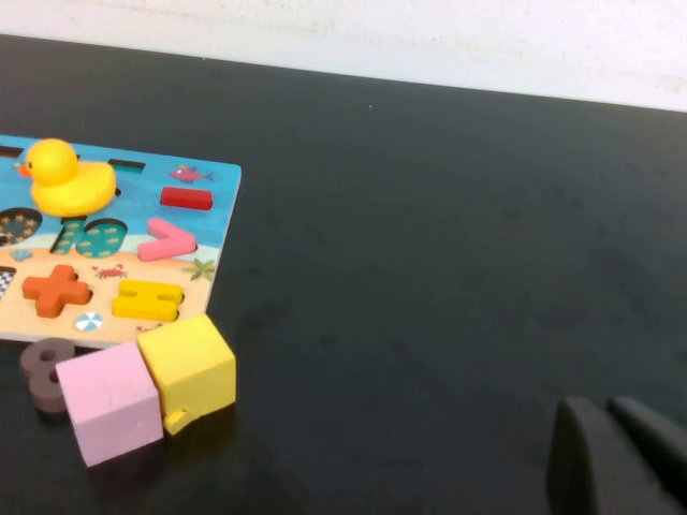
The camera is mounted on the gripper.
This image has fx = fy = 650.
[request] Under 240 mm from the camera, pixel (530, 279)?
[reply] No
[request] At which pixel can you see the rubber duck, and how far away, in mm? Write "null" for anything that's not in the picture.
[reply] (67, 177), 385 mm
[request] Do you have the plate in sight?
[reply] No
